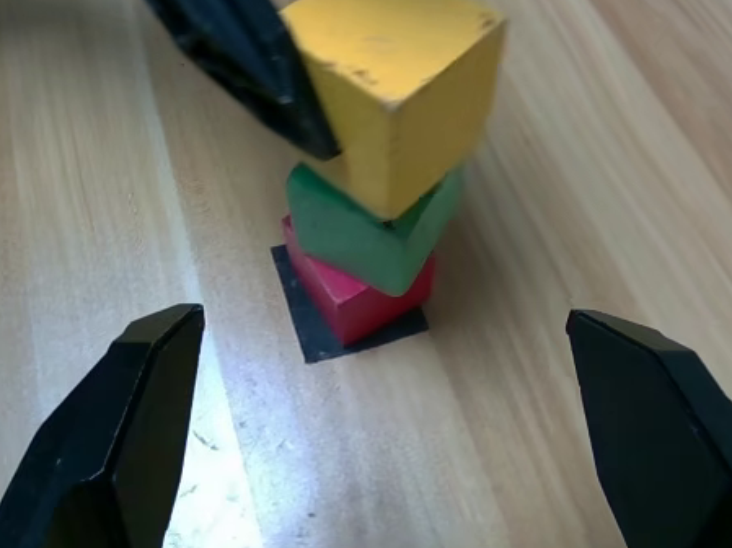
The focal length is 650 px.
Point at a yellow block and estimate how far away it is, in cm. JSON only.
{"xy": [400, 49], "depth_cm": 13.9}
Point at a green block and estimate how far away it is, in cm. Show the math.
Position in the image: (382, 253)
Endpoints: (294, 227), (441, 232)
Size in pixels = √((441 - 294)² + (232 - 227)²) = 147 px
Physical size ≈ 4.6 cm
Depth = focal length · physical size / size in pixels = 650 · 4.6 / 147 = 20.3 cm
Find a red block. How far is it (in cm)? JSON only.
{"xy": [352, 307], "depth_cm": 22.0}
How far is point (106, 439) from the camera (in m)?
0.084
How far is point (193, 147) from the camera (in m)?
0.292
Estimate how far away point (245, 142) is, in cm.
29.2
